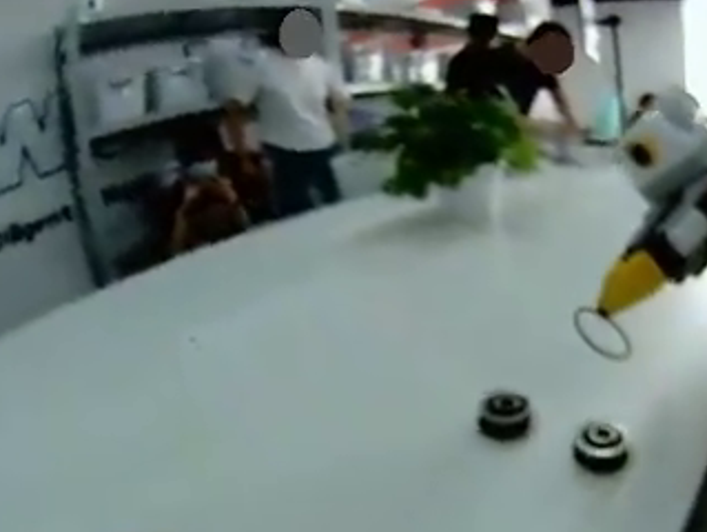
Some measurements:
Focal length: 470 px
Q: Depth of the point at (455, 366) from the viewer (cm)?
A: 44.0 centimetres
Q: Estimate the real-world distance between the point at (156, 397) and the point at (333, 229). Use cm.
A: 72.1 centimetres
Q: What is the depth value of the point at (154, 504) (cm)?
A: 31.7 centimetres
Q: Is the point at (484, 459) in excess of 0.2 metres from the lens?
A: yes
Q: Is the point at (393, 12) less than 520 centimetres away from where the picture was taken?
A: yes
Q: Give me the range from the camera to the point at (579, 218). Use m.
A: 0.920 metres
